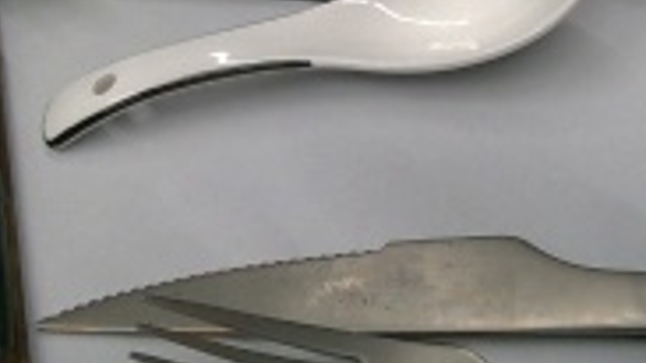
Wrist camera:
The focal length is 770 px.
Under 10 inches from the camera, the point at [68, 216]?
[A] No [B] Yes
B
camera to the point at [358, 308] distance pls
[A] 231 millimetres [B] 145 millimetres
B
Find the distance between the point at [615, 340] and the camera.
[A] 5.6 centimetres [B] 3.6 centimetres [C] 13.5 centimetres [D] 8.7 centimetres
C
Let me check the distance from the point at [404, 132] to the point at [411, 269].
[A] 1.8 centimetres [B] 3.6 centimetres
B
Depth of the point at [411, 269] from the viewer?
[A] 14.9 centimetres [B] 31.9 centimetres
A
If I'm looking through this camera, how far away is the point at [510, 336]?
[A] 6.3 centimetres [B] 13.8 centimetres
B
